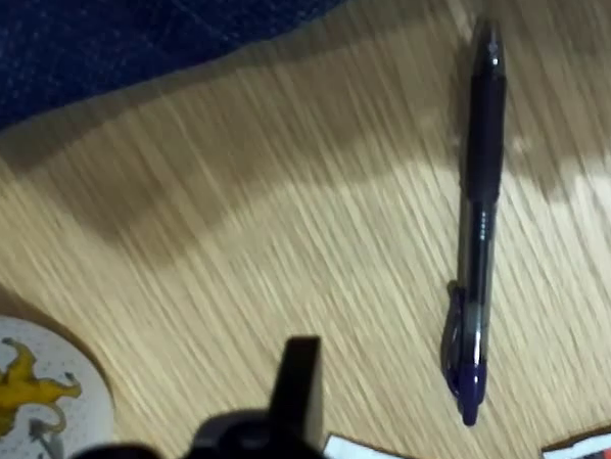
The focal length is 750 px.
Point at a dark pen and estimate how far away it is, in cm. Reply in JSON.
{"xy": [463, 351], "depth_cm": 25.8}
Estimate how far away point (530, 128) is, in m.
0.232
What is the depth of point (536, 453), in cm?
28.4
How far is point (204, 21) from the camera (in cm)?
21.0
